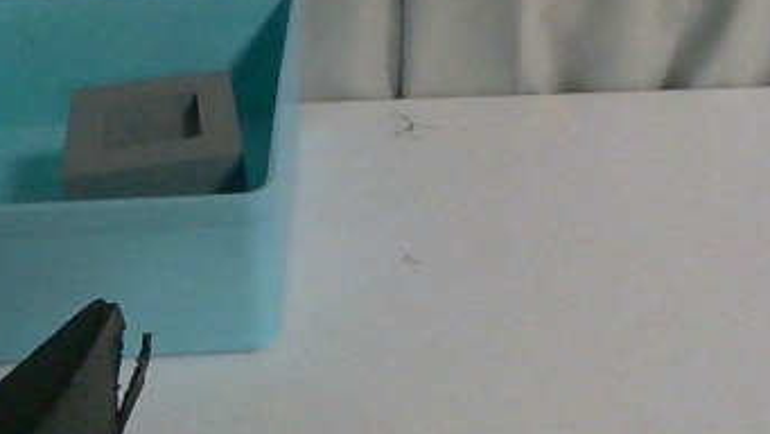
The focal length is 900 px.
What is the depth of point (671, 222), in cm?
53.5
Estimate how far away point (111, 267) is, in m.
0.410
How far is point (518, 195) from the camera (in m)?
0.559
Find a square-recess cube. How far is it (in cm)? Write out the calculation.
Pixel: (147, 139)
Endpoints: (65, 150), (240, 129)
Apparent size = √((240 - 65)² + (150 - 129)²) = 176 px
Real size ≈ 8.9 cm
Depth = focal length · real size / apparent size = 900 · 8.9 / 176 = 45.5 cm
